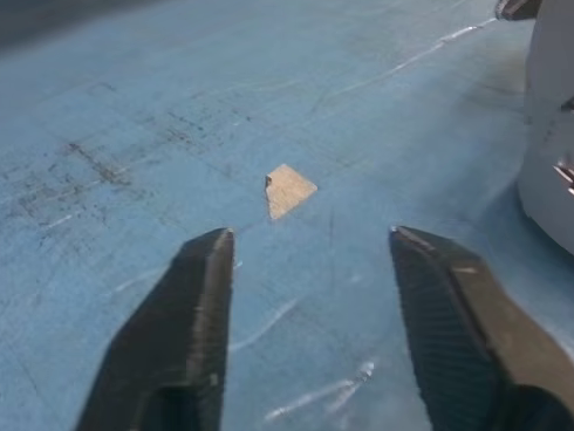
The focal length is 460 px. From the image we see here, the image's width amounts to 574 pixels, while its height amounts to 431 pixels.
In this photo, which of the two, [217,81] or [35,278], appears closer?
[35,278]

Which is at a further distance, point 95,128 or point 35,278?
point 95,128

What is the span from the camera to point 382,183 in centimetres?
21.3

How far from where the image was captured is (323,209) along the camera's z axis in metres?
0.202

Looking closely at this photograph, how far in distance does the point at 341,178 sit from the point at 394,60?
135 mm

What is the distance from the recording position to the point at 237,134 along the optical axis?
24.9cm

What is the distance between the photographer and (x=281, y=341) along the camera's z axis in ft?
0.508

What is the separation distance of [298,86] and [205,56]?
8.4cm

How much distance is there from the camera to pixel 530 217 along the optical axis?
0.625ft

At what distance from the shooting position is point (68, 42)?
35.9 centimetres

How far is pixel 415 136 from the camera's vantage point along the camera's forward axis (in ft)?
0.792

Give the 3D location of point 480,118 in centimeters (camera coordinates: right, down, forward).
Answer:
(10.5, -5.2, 25.2)

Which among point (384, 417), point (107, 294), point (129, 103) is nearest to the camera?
point (384, 417)

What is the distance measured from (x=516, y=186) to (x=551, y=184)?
47mm

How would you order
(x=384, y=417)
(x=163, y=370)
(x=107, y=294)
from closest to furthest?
(x=163, y=370)
(x=384, y=417)
(x=107, y=294)

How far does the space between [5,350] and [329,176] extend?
150mm

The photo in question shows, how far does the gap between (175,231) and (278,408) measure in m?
0.089

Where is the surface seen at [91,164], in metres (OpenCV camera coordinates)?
(-0.102, -0.027, 0.235)

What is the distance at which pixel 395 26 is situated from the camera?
13.85 inches

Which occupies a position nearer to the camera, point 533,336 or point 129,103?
point 533,336

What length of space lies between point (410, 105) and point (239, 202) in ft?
0.398

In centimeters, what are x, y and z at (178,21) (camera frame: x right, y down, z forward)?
(-9.2, -16.5, 38.1)

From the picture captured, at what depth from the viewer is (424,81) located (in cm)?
28.5
